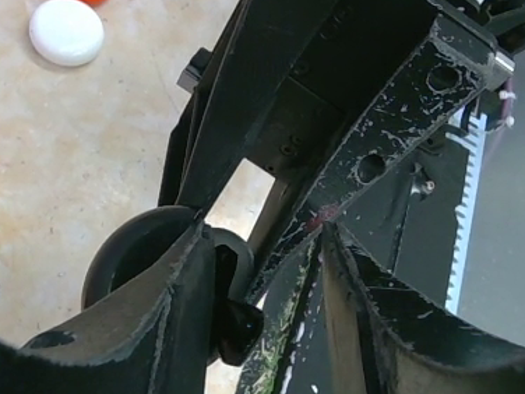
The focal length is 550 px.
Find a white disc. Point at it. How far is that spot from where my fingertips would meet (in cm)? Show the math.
Where the fingertips would meet: at (268, 237), depth ≈ 14.9 cm
White disc: at (64, 25), depth ≈ 36.9 cm
Forward = object depth - fingertip depth = 36.9 - 14.9 = 22.0 cm
Right of the fingertips ≈ -13.7 cm
Down from the fingertips ≈ -11.5 cm
Distance = √(forward² + right² + down²) = √(22.0² + (-13.7)² + (-11.5)²) = 28.4 cm
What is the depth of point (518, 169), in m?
0.52
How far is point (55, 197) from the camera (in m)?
0.35
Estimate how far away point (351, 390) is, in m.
0.10
